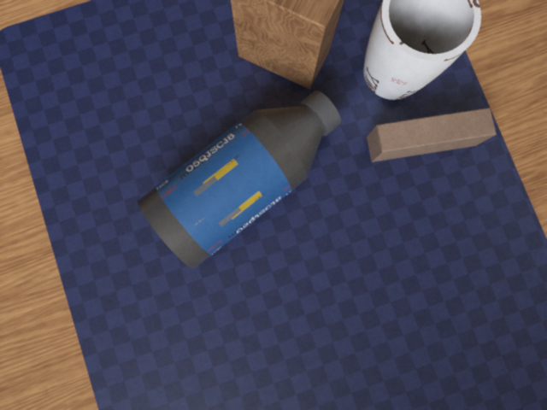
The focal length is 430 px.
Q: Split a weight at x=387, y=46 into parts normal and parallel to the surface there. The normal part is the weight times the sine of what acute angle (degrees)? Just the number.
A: 1
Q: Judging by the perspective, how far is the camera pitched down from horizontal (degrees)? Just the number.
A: 83
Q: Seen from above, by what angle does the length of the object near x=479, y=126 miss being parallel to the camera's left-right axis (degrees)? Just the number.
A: 9
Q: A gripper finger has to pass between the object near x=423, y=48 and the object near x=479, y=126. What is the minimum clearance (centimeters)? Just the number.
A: 2.2
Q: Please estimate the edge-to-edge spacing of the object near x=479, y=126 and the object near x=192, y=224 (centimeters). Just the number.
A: 2.6
